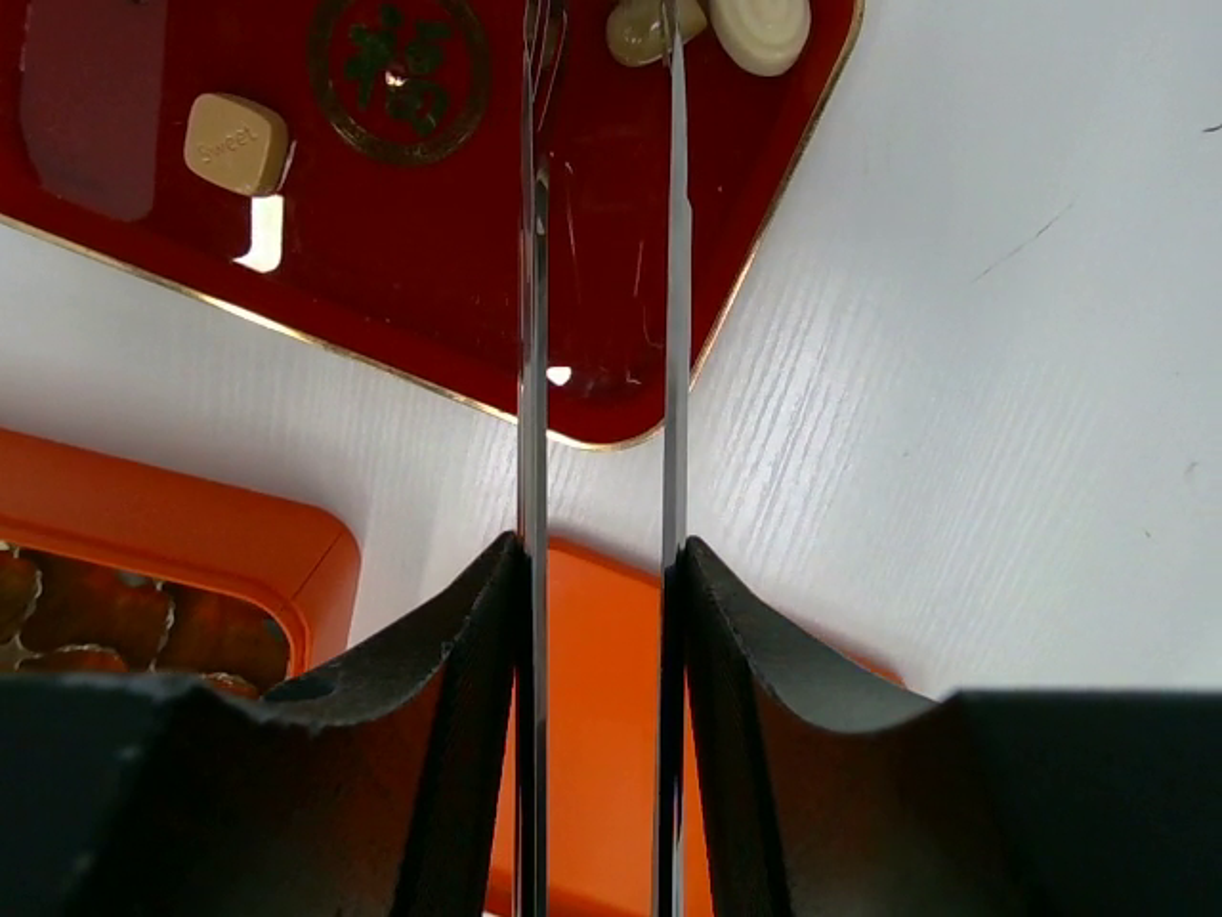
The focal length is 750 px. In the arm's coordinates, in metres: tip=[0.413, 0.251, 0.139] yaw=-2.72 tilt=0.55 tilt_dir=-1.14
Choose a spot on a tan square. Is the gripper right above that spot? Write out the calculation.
Tan square: at (235, 151)
Where the gripper would land: (607, 408)
Offset right in the image: about -0.110 m
Offset up in the image: about 0.080 m
Image right, in the arm's axes = (cos(yaw), sin(yaw)) = (cos(-2.72), sin(-2.72)) = (-0.912, -0.409)
Image up, in the arm's axes = (-sin(yaw), cos(yaw)) = (0.409, -0.912)
Move = offset right * image right + offset up * image up = -0.110 * (-0.912, -0.409) + 0.080 * (0.409, -0.912) = (0.133, -0.028) m
Goal = tip + move = (0.413, 0.251) + (0.133, -0.028) = (0.546, 0.223) m
Distance to move = sqrt(0.133^2 + (-0.028)^2) = 0.136 m
Lined up (within 0.02 m)? 0.136 >= 0.02, so no
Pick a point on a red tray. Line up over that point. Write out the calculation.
Red tray: at (396, 272)
Where the gripper would land: (607, 408)
Offset right in the image: about -0.069 m
Offset up in the image: about 0.044 m
Image right, in the arm's axes = (cos(yaw), sin(yaw)) = (cos(-2.72), sin(-2.72)) = (-0.912, -0.409)
Image up, in the arm's axes = (-sin(yaw), cos(yaw)) = (0.409, -0.912)
Move = offset right * image right + offset up * image up = -0.069 * (-0.912, -0.409) + 0.044 * (0.409, -0.912) = (0.081, -0.012) m
Goal = tip + move = (0.413, 0.251) + (0.081, -0.012) = (0.494, 0.239) m
Distance to move = sqrt(0.081^2 + (-0.012)^2) = 0.082 m
Already lined up (within 0.02 m)? 0.082 >= 0.02, so no
